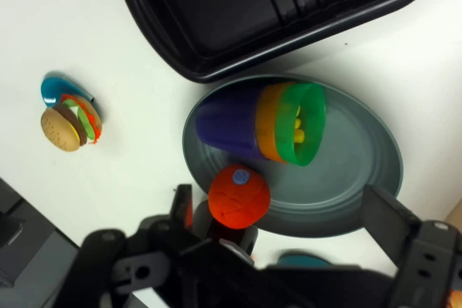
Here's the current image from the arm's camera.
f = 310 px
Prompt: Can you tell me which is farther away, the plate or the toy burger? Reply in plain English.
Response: The toy burger, I'd say.

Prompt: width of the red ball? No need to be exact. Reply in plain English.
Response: About 8 cm, judging by the image.

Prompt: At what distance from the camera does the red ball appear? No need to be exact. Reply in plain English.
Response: 38 cm, roughly.

